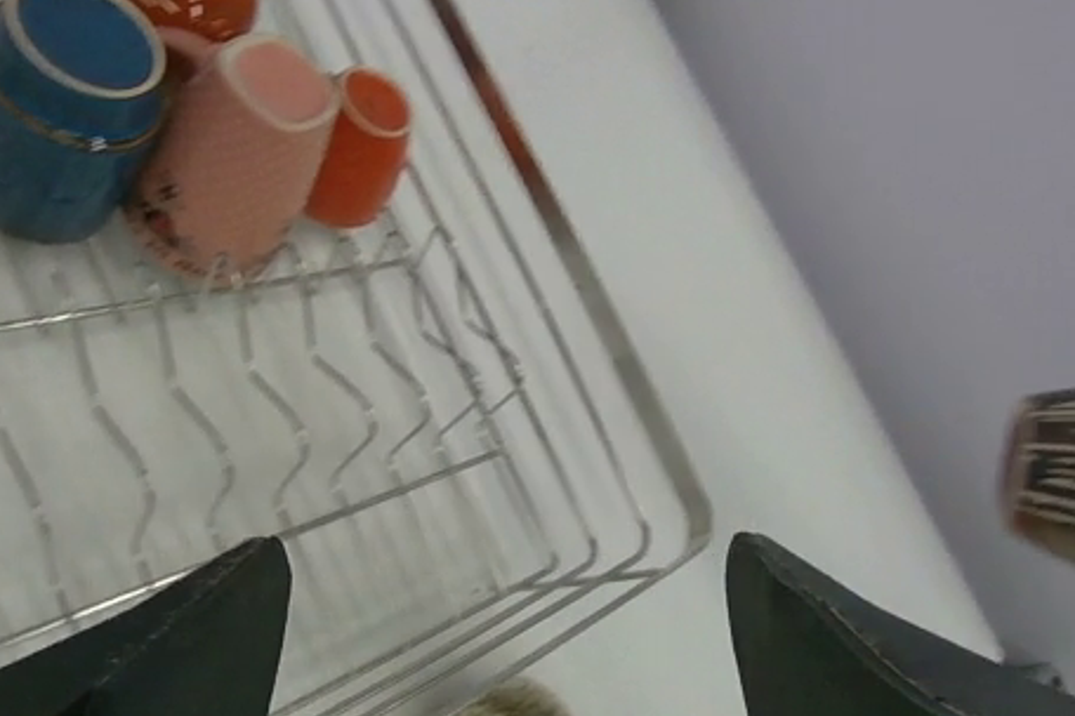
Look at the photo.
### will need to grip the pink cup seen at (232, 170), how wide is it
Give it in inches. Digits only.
2

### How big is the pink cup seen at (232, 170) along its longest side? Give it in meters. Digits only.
0.10

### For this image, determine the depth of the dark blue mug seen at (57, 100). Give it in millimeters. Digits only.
298

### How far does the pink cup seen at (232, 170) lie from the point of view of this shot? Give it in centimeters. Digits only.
34

